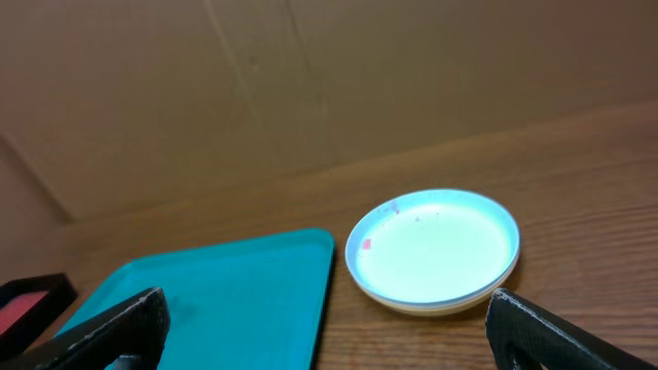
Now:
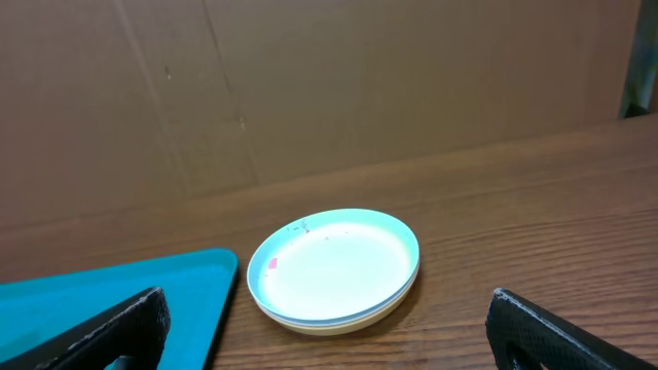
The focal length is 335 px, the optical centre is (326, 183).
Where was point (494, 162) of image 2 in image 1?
[606, 130]
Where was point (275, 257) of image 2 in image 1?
[368, 238]
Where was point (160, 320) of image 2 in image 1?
on the gripper
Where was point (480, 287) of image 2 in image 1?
[590, 275]
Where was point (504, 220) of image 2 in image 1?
[620, 199]
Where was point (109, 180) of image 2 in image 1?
[211, 165]
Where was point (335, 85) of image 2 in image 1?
[418, 59]
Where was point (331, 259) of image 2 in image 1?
[424, 241]
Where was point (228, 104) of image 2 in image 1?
[312, 88]
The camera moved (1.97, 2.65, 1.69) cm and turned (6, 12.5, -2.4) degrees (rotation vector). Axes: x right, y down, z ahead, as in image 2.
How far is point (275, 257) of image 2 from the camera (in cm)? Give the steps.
Same point in image 1: (368, 238)
Lens distortion: small
Corrected for the turn = (368, 238) rotated by (-6, -12.5, 2.4) degrees = (292, 275)
Parallax in y = 275 - 257 = 18 px
Pixels from centre = 275 - 183 = 92 px
Depth = (focal length * move down - pixels from centre * move ahead) / parallax = (335 * 2.65 - 92 * 1.69) / 18 = (887.75 - 155.48) / 18 = 732.27 / 18 = 40.7 cm
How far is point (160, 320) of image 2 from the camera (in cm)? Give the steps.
Same point in image 1: it moves with the camera, so can't triangulate
Depth by eye ≈ 9.1 cm
